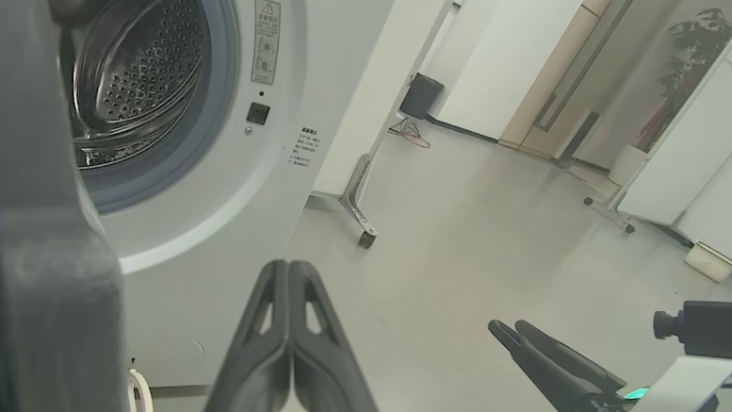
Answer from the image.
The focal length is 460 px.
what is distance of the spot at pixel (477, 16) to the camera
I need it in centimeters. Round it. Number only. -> 328
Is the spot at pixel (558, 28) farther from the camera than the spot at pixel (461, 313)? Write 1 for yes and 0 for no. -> 1
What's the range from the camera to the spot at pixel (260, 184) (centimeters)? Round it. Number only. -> 51
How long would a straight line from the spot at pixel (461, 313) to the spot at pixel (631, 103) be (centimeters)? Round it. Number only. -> 353
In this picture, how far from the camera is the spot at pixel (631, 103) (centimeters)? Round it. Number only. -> 411
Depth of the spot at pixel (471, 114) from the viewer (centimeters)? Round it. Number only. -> 362
